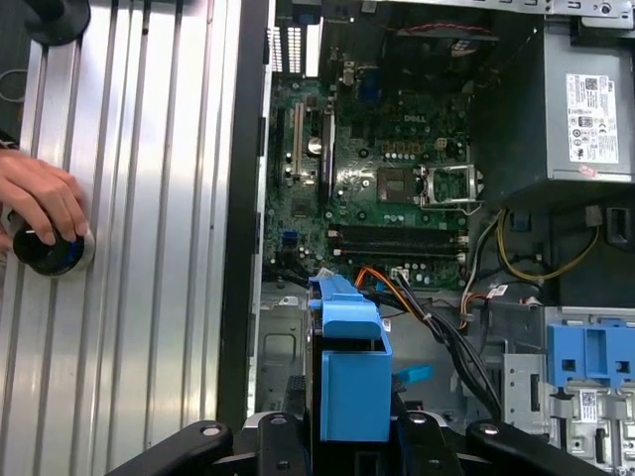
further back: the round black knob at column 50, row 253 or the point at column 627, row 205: The round black knob at column 50, row 253
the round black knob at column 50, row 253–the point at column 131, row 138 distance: 16.3 centimetres
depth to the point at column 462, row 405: 45.4 centimetres
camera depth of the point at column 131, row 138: 47.6 centimetres
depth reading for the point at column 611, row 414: 30.1 centimetres
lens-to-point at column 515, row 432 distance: 10.8 centimetres
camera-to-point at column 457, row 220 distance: 45.9 centimetres
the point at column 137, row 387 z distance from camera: 44.8 centimetres
